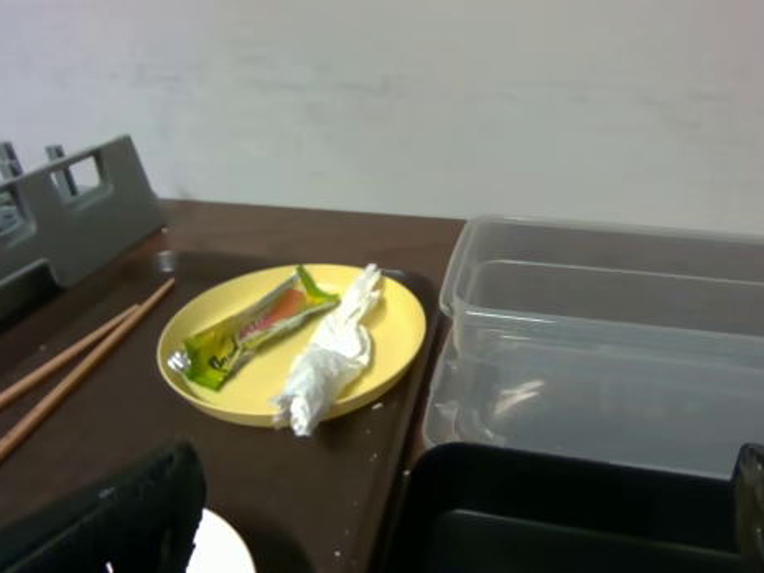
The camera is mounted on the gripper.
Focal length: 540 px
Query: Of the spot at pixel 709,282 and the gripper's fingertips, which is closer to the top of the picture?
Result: the spot at pixel 709,282
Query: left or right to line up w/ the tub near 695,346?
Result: right
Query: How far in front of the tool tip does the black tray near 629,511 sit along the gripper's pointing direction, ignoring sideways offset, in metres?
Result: 0.121
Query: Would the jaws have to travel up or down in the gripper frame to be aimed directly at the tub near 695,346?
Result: down
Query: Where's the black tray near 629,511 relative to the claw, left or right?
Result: right
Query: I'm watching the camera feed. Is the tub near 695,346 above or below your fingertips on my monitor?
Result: above
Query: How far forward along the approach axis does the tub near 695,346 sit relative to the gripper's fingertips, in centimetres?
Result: 22.4
